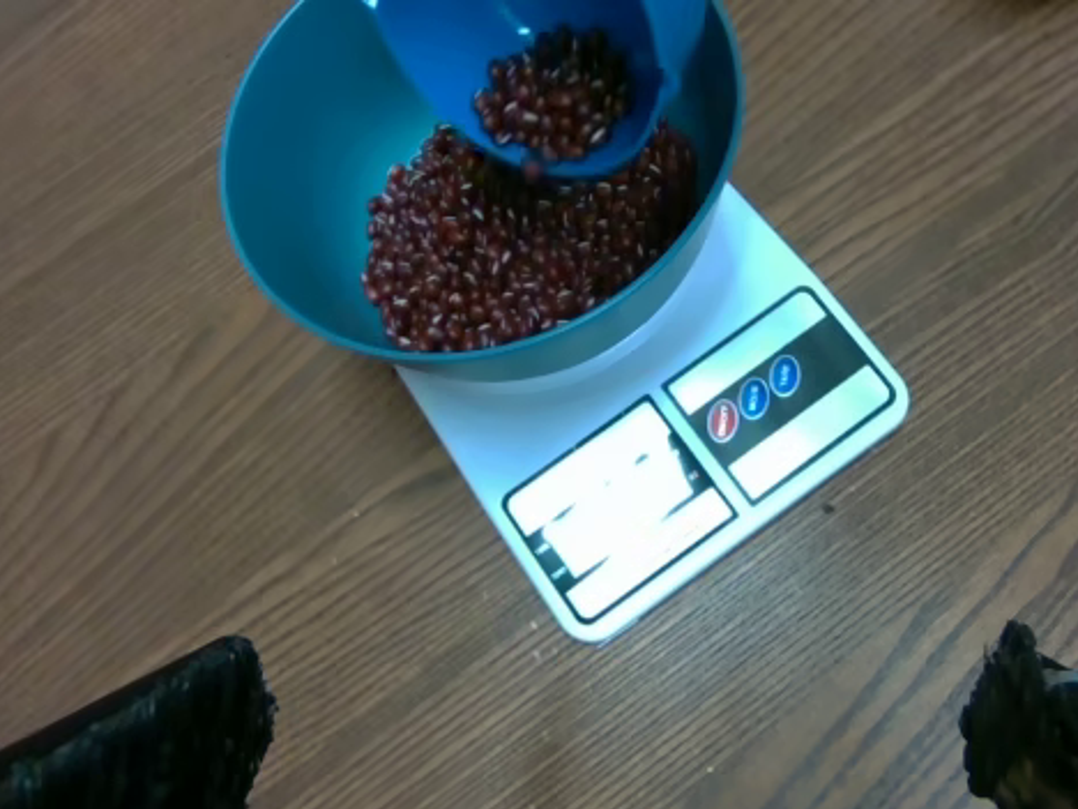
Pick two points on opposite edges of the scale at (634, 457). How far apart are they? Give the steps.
Real size ≈ 15.2 cm
Opposite edges: (488, 515), (827, 293)
Size in the image = √((827 - 488)² + (515 - 293)²) = 405 px
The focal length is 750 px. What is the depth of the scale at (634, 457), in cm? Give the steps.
Distance = focal length · real size / size in the image = 750 · 15.2 / 405 = 28.1 cm
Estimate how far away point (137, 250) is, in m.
0.361
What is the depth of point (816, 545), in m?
0.273
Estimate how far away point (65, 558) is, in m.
0.313
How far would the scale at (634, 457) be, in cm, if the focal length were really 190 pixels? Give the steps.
Distance = focal length · real size / size in the image = 190 · 15.2 / 405 = 7.1 cm
